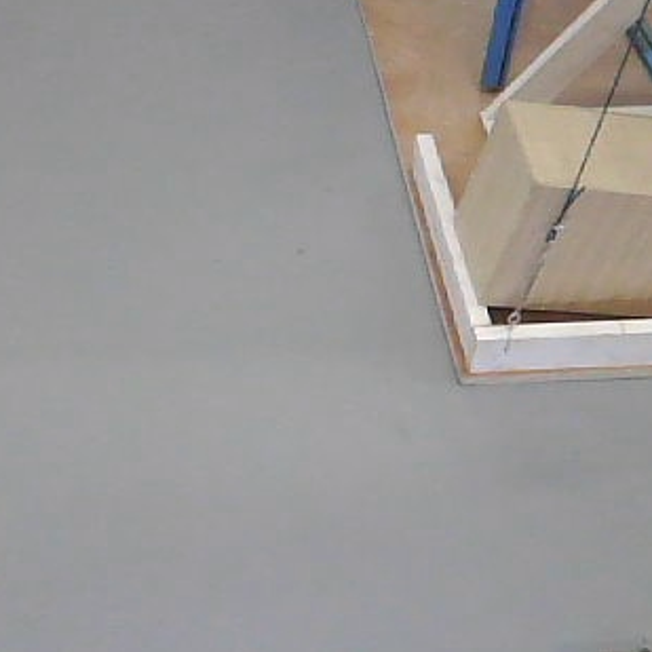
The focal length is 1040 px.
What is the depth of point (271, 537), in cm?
151.4
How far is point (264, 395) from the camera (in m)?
1.686
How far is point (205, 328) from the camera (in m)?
1.789
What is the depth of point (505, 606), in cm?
144.2
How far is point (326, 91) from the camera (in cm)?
222.3
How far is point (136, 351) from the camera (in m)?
1.757
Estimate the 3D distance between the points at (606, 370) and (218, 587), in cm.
73.7
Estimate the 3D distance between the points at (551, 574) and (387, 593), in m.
0.241
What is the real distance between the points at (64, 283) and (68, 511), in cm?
49.2
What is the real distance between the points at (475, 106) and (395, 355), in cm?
70.5
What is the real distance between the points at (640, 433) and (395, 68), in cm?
104.8
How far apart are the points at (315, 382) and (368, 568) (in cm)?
36.1
